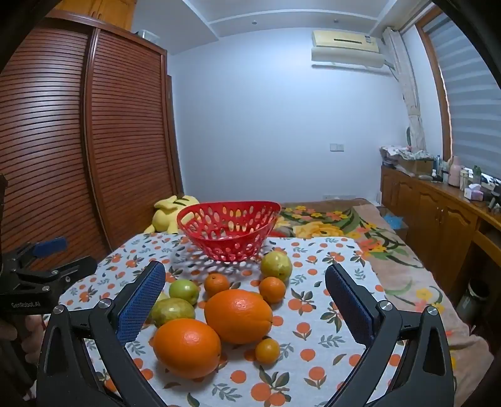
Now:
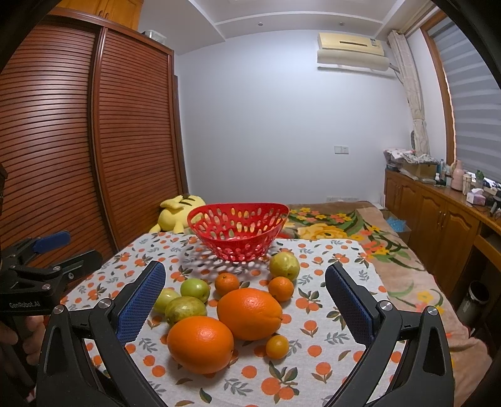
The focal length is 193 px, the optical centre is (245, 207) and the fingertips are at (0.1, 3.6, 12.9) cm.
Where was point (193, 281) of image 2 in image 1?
[182, 282]
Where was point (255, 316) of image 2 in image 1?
[242, 319]
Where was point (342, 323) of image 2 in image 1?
[337, 325]
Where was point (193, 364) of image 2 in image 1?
[179, 368]
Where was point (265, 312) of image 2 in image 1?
[253, 315]
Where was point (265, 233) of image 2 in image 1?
[256, 232]
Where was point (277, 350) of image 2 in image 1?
[267, 354]
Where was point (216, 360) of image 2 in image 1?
[203, 365]
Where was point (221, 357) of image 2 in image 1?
[207, 361]
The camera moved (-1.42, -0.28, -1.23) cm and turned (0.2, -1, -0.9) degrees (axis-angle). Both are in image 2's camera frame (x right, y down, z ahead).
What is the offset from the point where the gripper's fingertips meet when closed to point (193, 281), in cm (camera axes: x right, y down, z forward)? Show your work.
In image 1: (182, 282)
Lens distortion: small
Without the rotation = (182, 282) rotated by (-0.2, 1, 0.9) degrees = (184, 281)
Shift in x = 184 - 193 = -9 px, too small to triangulate
Depth by eye ≈ 31.6 cm
Right of the camera ≈ -9.1 cm
Down from the camera ≈ 13.0 cm
Offset = (right, down, depth) - fingertips = (-9.1, 13.0, 31.6) - (0.1, 3.6, 12.9) = (-9.2, 9.4, 18.7) cm
Would the fingertips close on that exact spot? no
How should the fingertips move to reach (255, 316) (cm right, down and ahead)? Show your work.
In image 1: (242, 319)
Lens distortion: too large to triangulate
Depth by eye ≈ 21.4 cm
Right of the camera ≈ 1.2 cm
Down from the camera ≈ 13.7 cm
Offset = (right, down, depth) - fingertips = (1.2, 13.7, 21.4) - (0.1, 3.6, 12.9) = (1.1, 10.1, 8.5) cm
Would the fingertips close on that exact spot? no
